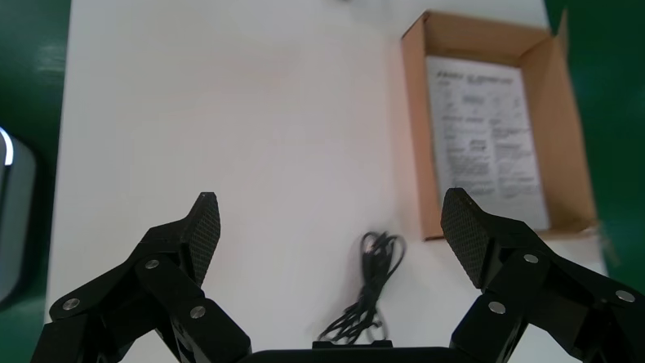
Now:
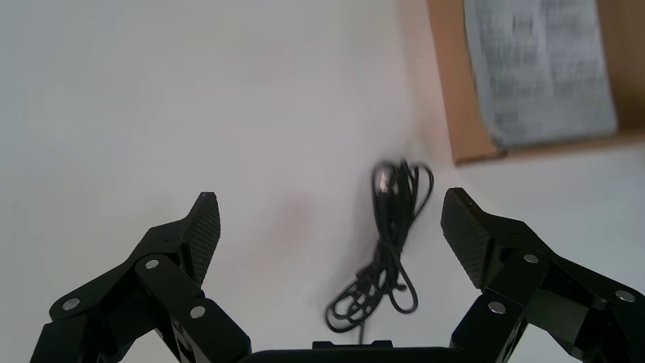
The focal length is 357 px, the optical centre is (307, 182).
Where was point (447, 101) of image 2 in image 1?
[420, 193]
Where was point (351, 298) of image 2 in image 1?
[339, 328]
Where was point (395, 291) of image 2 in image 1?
[373, 327]
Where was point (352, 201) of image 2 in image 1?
[345, 257]
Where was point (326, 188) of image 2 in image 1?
[327, 245]
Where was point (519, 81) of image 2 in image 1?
[474, 184]
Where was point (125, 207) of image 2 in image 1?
hidden
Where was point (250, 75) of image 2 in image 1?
[284, 161]
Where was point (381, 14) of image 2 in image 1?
[377, 129]
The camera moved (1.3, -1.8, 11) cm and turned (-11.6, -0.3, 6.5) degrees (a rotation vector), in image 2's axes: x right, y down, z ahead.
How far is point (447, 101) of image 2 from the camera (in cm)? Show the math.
In image 1: (420, 193)
Lens distortion: small
With the camera's turn undone = (420, 193) rotated by (11.6, 0.3, -6.5) degrees = (421, 107)
Disparity in x = 421 − 447 = -26 px
Pixels from centre = 421 − 307 = 114 px
Depth = (focal length × move right − pixels from centre × move ahead) ÷ disparity = (357 × 1.3 − 114 × 11) ÷ (-26) = (464.1 − 1254) ÷ (-26) = -789.9 ÷ (-26) = 30.4 cm
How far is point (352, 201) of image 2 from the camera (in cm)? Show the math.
In image 1: (345, 257)
Lens distortion: small
With the camera's turn undone = (345, 257) rotated by (11.6, 0.3, -6.5) degrees = (350, 179)
Disparity in y = 179 − 201 = -22 px
Pixels from centre = 179 − 182 = -3 px
Depth = (focal length × move down − pixels from centre × move ahead) ÷ disparity = (357 × (-1.8) − (-3) × 11) ÷ (-22) = (-642.6 − (-33)) ÷ (-22) = -609.6 ÷ (-22) = 27.7 cm
